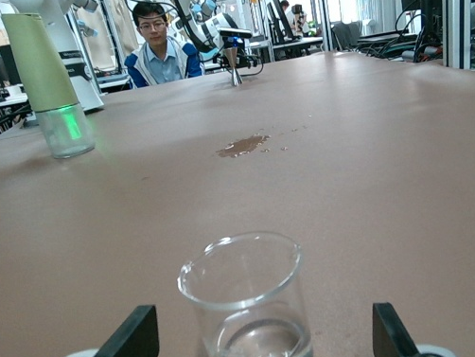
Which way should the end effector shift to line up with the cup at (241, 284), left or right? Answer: left
